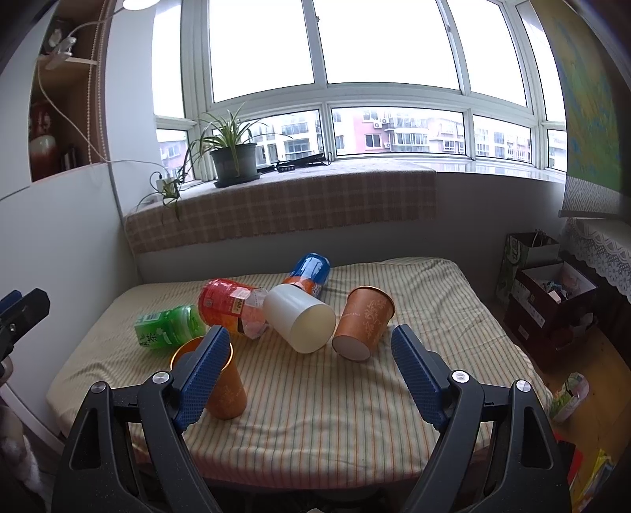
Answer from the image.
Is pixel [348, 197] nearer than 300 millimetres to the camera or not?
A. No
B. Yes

A.

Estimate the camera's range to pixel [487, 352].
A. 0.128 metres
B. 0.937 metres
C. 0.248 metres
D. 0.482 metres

C.

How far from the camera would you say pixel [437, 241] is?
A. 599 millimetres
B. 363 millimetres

A.

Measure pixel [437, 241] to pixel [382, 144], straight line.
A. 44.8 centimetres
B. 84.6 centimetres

B.

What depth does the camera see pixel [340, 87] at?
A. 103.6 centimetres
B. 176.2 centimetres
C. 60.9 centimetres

A.

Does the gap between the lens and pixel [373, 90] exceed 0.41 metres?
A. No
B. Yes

B.

